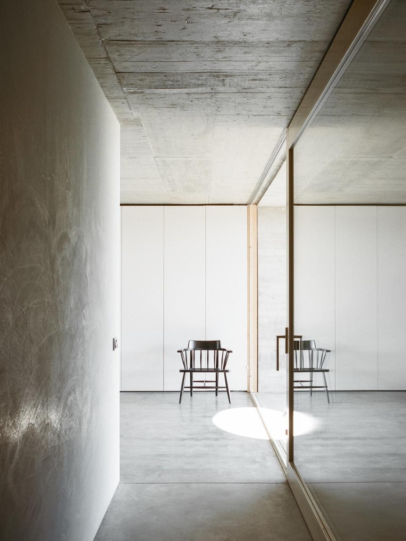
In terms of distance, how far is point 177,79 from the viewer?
8.82 ft

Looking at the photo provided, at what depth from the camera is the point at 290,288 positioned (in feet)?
10.5

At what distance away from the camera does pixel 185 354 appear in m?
5.87

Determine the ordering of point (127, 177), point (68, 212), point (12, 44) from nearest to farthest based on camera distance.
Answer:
1. point (12, 44)
2. point (68, 212)
3. point (127, 177)

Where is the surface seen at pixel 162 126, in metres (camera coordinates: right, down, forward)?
(-0.32, -1.13, 3.47)

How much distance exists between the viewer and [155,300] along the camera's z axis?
260 inches

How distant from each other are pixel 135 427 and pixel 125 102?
3.28 meters

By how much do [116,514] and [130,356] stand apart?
3.83 m

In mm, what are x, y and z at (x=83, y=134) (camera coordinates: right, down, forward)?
(-624, -706, 2297)

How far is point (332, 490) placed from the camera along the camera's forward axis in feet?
7.11

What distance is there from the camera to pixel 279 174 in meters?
4.91

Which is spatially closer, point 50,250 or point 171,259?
point 50,250

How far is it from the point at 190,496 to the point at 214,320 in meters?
3.65

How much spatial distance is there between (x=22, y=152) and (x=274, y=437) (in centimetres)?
367

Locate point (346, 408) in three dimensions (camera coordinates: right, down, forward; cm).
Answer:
(63, 60, 193)

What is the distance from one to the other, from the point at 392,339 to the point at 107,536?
6.72 feet

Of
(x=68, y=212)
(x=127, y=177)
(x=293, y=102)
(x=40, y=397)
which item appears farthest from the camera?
(x=127, y=177)

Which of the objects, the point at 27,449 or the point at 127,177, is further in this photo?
the point at 127,177

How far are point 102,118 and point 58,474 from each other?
2069 millimetres

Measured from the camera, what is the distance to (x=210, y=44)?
89.3 inches

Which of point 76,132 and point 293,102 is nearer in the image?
point 76,132

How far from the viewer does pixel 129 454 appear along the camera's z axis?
12.6 feet

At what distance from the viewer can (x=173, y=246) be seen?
262 inches
